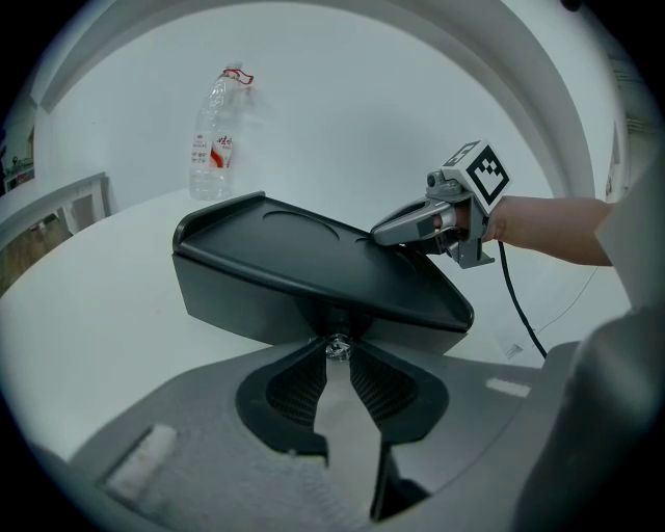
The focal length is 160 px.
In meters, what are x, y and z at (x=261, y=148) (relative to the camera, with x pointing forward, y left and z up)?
(0.293, 0.166, 0.266)

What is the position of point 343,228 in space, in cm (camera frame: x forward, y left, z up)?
(19.8, -1.2, 4.6)

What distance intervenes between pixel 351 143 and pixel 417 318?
1.175ft

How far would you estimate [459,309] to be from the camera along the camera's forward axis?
13.5 cm

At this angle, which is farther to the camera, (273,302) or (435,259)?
(435,259)

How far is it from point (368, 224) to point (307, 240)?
28.9cm

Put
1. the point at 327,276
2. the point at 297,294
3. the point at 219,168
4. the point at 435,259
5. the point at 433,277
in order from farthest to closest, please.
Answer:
the point at 435,259 > the point at 219,168 > the point at 433,277 > the point at 327,276 > the point at 297,294

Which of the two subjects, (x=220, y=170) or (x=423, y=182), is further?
(x=423, y=182)

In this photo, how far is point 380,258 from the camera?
6.52 inches

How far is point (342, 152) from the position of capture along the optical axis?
12.03 inches

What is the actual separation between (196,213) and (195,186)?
11.62 inches

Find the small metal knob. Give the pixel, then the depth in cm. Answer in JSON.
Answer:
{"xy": [335, 346], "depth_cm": 10.3}

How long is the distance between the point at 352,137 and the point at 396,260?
0.294 m

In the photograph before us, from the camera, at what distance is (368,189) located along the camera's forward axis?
350mm

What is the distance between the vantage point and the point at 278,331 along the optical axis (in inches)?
4.64

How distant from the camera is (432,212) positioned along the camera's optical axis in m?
0.164

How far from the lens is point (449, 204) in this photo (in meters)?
0.157

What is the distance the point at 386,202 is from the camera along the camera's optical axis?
0.364m
